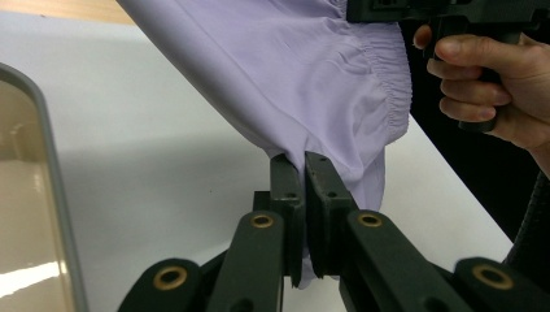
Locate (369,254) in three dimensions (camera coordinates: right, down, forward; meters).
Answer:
(0.020, 0.021, 0.060)

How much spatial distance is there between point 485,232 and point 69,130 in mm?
635

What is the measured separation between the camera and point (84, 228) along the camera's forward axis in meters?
0.223

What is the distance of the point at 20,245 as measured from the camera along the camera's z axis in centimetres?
19.7

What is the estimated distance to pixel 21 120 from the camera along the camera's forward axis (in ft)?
0.649

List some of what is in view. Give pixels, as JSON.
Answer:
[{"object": "cloth", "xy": [292, 72]}]

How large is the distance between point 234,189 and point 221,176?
2.0 centimetres

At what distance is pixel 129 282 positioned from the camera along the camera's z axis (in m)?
0.218

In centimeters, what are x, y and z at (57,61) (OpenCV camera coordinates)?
(-22.5, -9.8, 28.9)

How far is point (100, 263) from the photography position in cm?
21.5

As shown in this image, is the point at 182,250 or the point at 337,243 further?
the point at 182,250

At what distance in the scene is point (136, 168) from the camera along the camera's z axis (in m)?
0.268

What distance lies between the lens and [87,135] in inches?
10.34

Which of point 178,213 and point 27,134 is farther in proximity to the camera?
point 178,213

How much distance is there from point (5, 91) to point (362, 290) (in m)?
0.238

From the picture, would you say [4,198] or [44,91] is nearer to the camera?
[4,198]

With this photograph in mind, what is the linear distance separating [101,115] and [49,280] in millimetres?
155

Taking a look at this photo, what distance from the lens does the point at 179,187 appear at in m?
0.279
